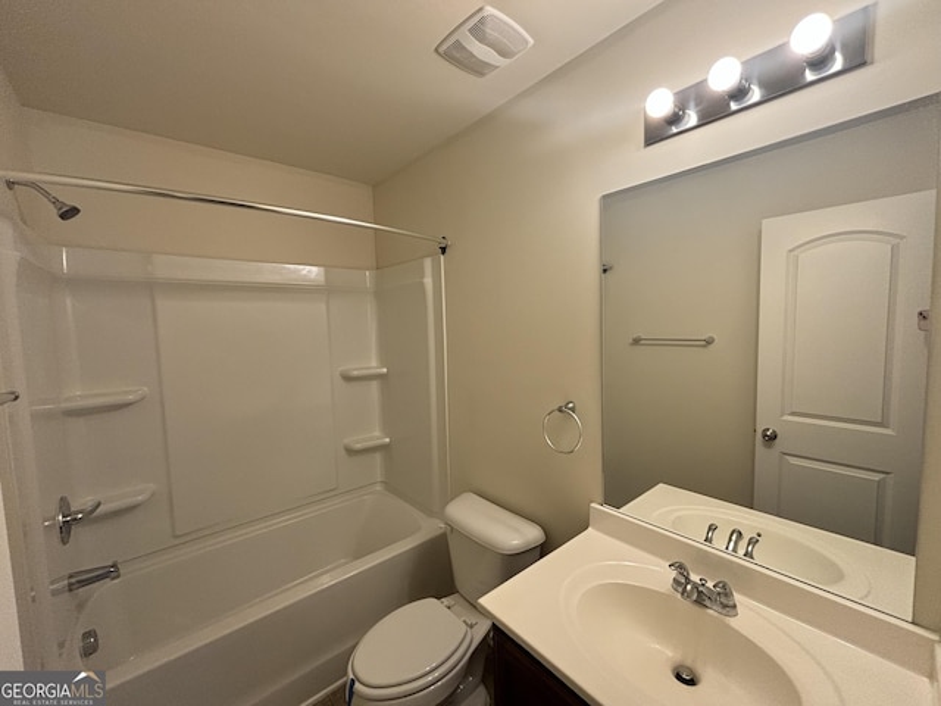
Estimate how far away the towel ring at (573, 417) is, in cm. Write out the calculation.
Edges: (567, 400), (567, 454)
Real size ≈ 19.4 cm
Size in pixels = 454 − 400 = 54 px
Focal length ≈ 360 px
Distance = focal length × real size ÷ size in pixels = 360 × 19.4 ÷ 54 = 129.3 cm
